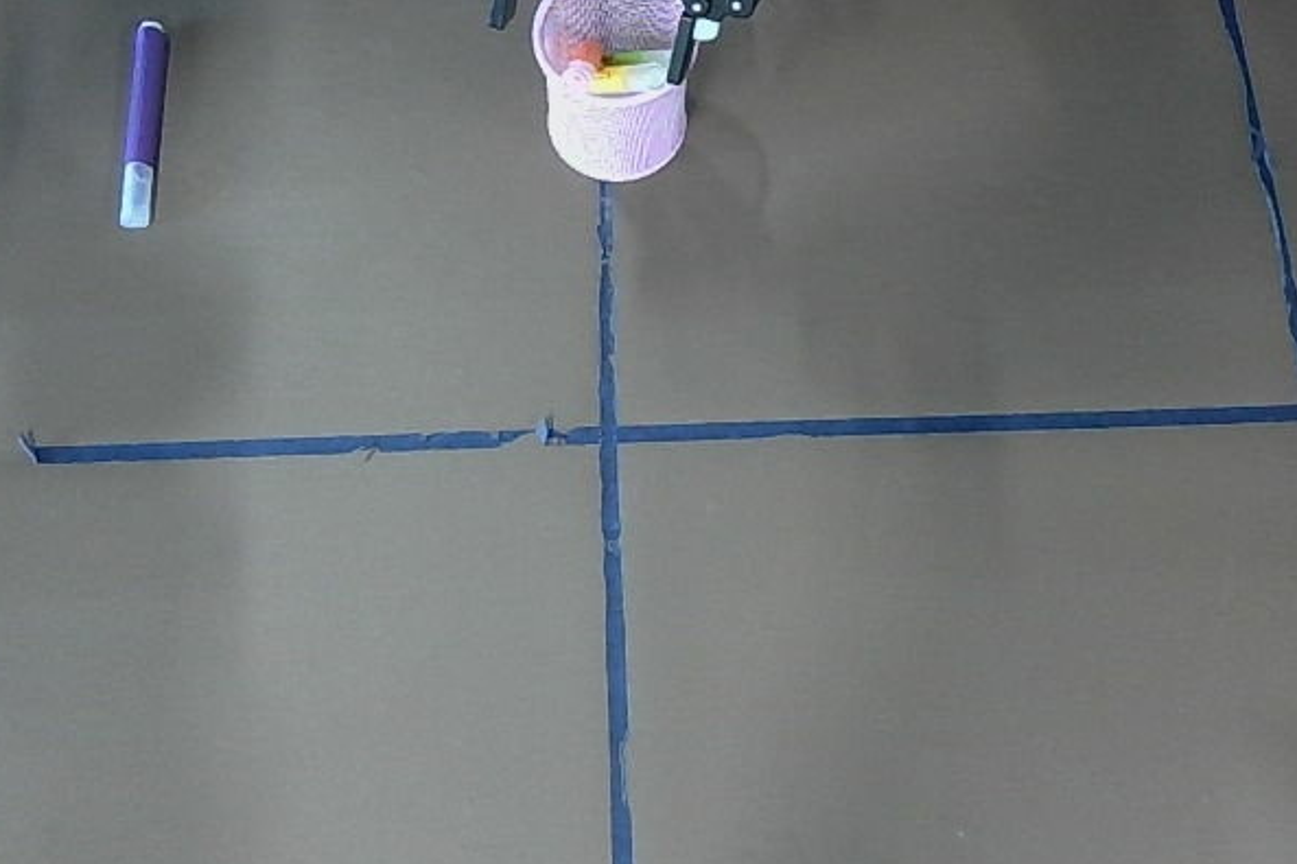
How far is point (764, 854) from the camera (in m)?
0.750
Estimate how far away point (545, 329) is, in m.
0.858
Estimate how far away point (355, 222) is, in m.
0.880
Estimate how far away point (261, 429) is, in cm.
83.0
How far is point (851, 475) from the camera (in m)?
0.831
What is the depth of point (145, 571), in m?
0.795
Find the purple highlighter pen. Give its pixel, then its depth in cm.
(145, 143), 88.2 cm
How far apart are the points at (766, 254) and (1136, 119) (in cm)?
24.9
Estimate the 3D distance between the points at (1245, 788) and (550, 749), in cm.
35.7
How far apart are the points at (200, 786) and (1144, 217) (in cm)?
61.2
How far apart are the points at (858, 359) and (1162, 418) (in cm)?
17.4
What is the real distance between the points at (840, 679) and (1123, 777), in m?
0.152
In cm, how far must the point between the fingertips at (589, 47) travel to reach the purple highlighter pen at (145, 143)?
30.5
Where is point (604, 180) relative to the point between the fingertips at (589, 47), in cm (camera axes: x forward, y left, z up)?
14.9, 0.3, -5.9
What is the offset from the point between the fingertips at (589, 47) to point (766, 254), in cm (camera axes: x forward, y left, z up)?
13.9, -9.3, -10.3
